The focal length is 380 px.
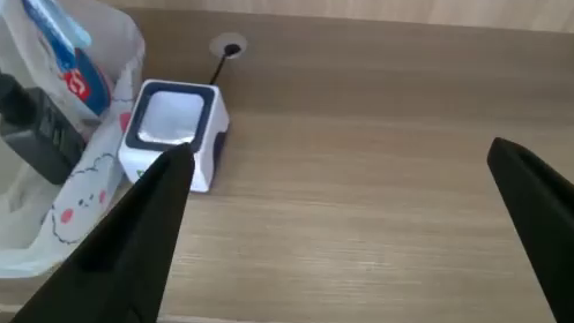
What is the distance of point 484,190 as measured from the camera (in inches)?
17.74

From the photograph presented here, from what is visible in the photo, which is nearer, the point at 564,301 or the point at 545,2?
the point at 564,301

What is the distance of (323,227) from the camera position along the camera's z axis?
0.42 metres

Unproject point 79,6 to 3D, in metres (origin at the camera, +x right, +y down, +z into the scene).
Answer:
(-0.243, -0.182, 0.461)

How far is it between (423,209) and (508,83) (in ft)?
0.90

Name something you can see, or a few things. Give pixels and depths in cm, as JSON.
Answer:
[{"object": "scanner", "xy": [172, 128], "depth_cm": 42.5}]

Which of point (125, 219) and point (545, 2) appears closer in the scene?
point (125, 219)

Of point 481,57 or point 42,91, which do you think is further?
point 481,57

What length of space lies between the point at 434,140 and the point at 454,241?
0.473 ft

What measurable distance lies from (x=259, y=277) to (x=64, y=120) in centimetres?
29.0

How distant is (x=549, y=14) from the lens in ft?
1.92

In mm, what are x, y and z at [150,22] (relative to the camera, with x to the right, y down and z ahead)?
(-216, -222, 621)

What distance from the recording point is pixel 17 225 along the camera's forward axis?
1.341 ft

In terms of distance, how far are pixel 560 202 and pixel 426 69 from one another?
52.4 cm

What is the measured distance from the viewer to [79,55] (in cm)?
43.6

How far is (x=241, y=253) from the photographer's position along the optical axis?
407mm

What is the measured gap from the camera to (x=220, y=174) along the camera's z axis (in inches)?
18.17

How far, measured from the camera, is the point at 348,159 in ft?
1.56
